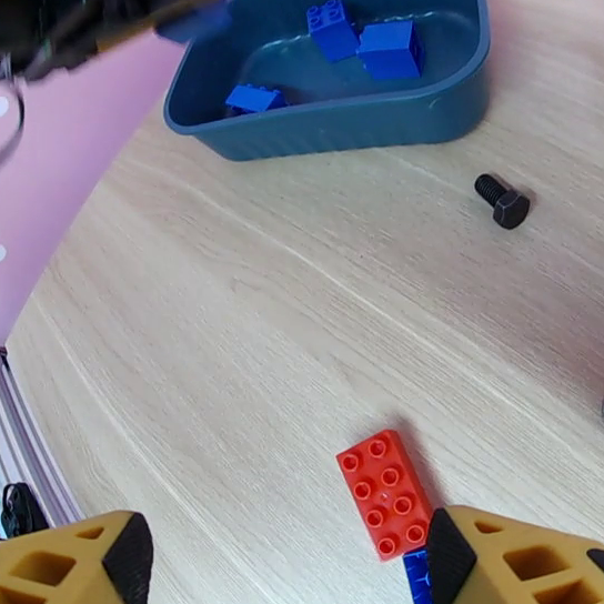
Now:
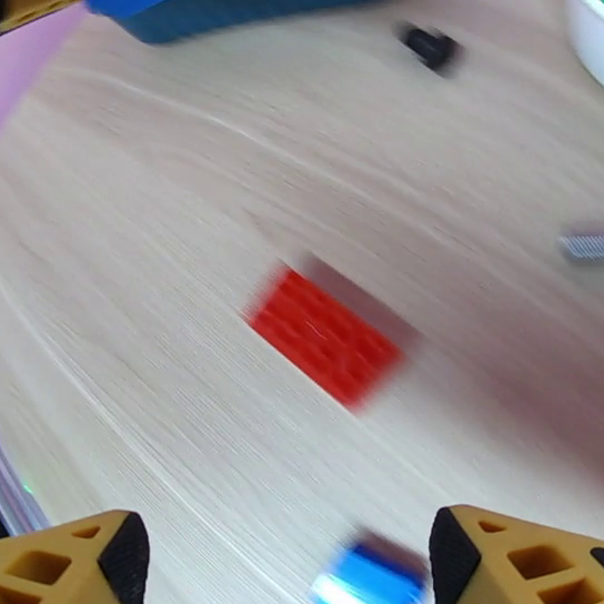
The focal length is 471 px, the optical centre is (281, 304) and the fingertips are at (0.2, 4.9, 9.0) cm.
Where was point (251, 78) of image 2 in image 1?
[331, 214]
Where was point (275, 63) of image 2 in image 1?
[354, 200]
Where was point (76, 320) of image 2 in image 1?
[168, 432]
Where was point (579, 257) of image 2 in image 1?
out of view
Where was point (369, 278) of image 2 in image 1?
[436, 427]
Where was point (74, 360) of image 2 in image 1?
[168, 468]
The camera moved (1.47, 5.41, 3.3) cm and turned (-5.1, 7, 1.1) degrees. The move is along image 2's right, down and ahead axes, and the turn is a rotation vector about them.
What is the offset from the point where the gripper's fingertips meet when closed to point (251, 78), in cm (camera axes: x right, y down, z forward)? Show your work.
Match in image 1: (331, 214)
Lens distortion: too large to triangulate
Depth ≈ 26.3 cm
Right of the camera ≈ -1.9 cm
Down from the camera ≈ -13.9 cm
Offset = (right, down, depth) - fingertips = (-1.9, -13.9, 26.3) - (0.2, 4.9, 9.0) = (-2.1, -18.8, 17.3) cm
Between the fingers? no
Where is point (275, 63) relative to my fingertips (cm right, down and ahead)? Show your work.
Match in image 1: (354, 200)
Lens distortion: too large to triangulate
Depth ≈ 25.9 cm
Right of the camera ≈ -0.4 cm
Down from the camera ≈ -14.7 cm
Offset = (right, down, depth) - fingertips = (-0.4, -14.7, 25.9) - (0.2, 4.9, 9.0) = (-0.6, -19.6, 16.9) cm
Between the fingers? no
